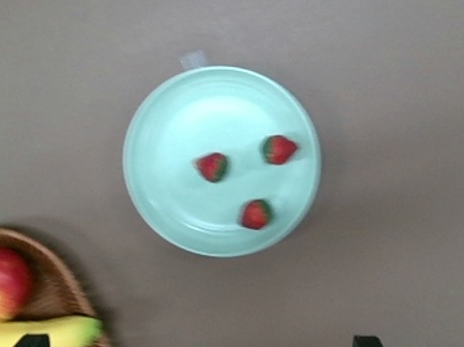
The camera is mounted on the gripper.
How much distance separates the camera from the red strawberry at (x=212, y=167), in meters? Approximately 0.516 m.
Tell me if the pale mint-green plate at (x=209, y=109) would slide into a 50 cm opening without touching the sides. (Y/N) Y.
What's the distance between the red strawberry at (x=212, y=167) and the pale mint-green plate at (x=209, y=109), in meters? They're about 0.062 m apart.
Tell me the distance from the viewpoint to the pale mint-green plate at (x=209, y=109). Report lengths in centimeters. Depth: 53.1 cm.
